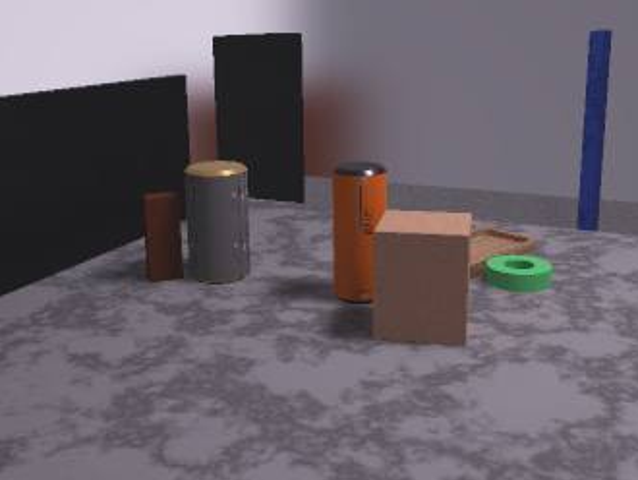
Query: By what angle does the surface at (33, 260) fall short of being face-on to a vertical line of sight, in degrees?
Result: 90 deg
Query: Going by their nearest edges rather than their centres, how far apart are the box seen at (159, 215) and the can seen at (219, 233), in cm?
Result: 0.7 centimetres
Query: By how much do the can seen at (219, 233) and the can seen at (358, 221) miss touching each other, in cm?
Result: 10.6 centimetres
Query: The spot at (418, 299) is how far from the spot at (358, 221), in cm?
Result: 11.3 centimetres
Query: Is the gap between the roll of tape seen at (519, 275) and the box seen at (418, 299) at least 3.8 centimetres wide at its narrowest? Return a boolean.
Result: True
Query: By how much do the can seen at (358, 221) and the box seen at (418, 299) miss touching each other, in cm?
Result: 1.7 centimetres
